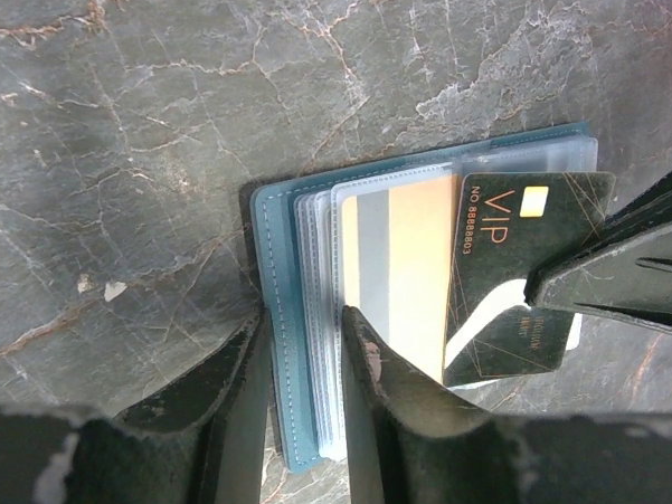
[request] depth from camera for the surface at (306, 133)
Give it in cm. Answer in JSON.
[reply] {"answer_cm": 14.5}
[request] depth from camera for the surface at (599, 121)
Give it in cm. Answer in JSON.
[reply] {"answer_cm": 22.4}
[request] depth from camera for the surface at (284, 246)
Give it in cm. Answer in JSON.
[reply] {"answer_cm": 14.5}
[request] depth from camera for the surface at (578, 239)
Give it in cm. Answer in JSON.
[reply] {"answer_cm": 18.0}
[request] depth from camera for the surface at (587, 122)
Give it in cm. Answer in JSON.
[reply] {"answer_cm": 21.8}
